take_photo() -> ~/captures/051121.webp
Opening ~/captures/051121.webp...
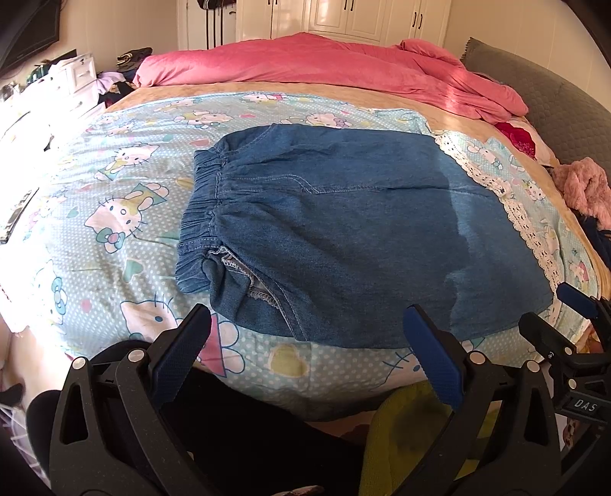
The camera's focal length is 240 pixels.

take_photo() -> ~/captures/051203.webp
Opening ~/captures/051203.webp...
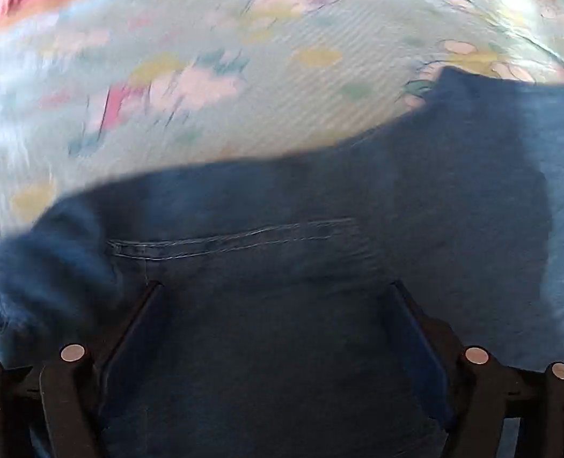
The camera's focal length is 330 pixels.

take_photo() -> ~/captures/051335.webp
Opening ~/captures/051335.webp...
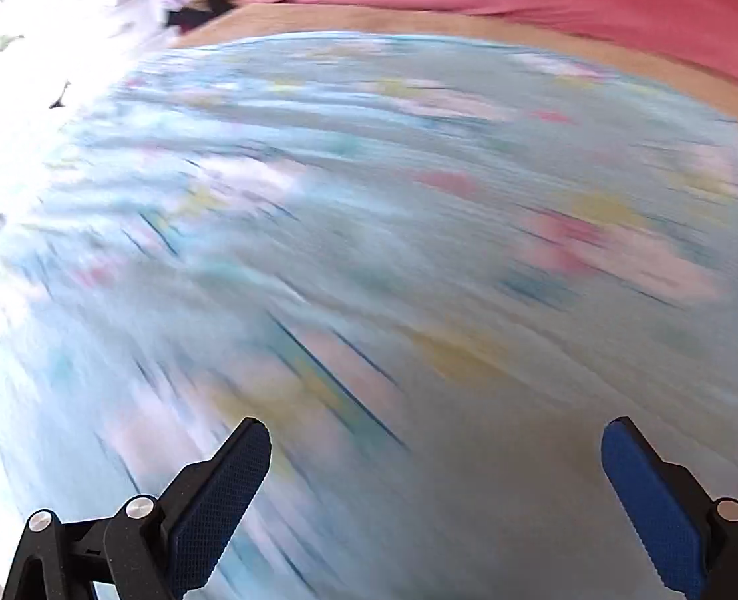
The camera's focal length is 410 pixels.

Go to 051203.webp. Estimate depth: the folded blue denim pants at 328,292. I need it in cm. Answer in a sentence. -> Measured from the camera, the folded blue denim pants at 328,292 is 11.1 cm away.
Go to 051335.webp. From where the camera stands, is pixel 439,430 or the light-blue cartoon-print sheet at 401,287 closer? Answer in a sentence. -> Comparing pixel 439,430 with the light-blue cartoon-print sheet at 401,287, the nearer to the camera is pixel 439,430.
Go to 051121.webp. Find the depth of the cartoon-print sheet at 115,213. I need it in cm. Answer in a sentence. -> The cartoon-print sheet at 115,213 sits 21.6 cm from the camera.
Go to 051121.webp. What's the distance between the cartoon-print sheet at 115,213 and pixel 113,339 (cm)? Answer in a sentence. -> Taking depth into account, the cartoon-print sheet at 115,213 and pixel 113,339 are 15.5 cm apart.
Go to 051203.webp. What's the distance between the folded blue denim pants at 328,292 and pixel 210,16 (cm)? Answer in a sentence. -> Pixel 210,16 lies at a distance from the folded blue denim pants at 328,292 of about 28.1 cm.
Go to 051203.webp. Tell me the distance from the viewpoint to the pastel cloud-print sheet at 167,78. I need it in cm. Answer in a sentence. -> Seen from the camera, the pastel cloud-print sheet at 167,78 lies at a depth of 21.1 cm.
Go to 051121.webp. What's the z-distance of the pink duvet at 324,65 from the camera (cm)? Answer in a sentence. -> The camera is separated from the pink duvet at 324,65 by 61.8 cm.
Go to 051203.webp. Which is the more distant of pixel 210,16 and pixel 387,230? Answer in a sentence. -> Of pixel 210,16 and pixel 387,230, the one sitting further away is pixel 210,16.
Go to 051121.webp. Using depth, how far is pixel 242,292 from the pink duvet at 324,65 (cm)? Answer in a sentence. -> In the real scene, pixel 242,292 and the pink duvet at 324,65 are separated by 78.7 cm, point to point.
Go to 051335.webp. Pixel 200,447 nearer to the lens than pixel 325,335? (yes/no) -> Yes.
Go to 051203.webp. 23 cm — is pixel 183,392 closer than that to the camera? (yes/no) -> Yes.
